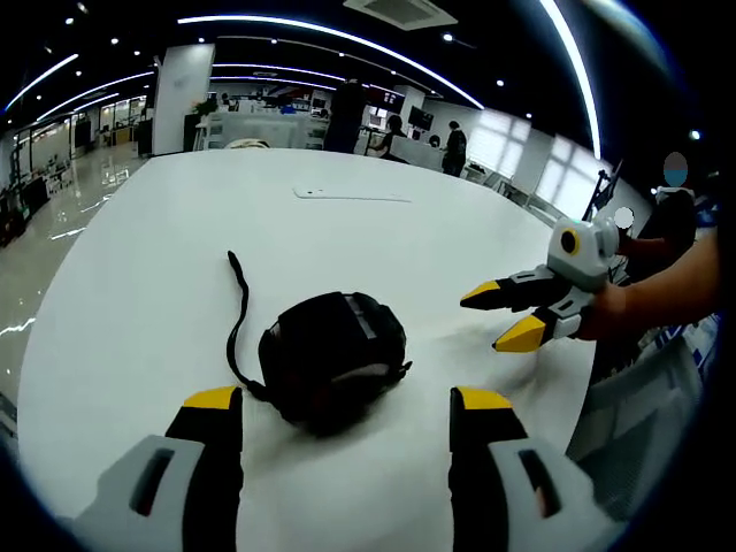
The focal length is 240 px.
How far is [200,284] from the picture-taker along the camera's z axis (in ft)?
0.70

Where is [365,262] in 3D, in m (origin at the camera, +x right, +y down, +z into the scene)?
(0.008, -0.025, 0.316)

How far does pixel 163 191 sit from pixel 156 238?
8.70 inches

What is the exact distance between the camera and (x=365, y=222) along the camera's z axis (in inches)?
16.54

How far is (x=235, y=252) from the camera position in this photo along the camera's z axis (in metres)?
0.27

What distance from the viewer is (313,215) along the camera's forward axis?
0.40 metres

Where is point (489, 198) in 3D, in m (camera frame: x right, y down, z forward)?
(0.727, -0.464, 1.149)

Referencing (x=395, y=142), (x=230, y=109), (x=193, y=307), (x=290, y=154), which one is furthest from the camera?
(x=230, y=109)

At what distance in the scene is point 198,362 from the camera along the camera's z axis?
15.1 centimetres

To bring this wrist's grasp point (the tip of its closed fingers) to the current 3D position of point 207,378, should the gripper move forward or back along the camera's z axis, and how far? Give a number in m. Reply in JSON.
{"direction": "forward", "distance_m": 0.029}

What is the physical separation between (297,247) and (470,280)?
0.866 feet

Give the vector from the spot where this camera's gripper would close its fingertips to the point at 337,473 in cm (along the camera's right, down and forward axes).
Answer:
(-1.7, 6.4, 0.3)

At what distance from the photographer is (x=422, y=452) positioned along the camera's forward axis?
0.459ft

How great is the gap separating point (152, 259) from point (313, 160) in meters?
0.68

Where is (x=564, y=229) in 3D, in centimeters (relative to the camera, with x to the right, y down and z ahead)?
(22.1, -5.6, 18.6)

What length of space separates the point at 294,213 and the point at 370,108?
3.55m

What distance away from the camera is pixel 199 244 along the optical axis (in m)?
0.26

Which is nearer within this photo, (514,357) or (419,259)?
(514,357)

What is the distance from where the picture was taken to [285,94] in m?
4.65

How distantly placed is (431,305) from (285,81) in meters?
6.89

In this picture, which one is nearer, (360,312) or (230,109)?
(360,312)

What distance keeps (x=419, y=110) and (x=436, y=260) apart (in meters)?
4.38

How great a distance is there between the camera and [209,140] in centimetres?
218.3

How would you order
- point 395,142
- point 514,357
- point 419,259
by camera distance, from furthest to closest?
1. point 395,142
2. point 419,259
3. point 514,357

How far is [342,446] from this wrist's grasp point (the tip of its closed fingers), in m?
0.06

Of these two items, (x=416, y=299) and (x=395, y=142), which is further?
(x=395, y=142)

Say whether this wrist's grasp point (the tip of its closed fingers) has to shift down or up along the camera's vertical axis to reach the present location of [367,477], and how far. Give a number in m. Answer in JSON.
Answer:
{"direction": "down", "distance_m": 0.069}
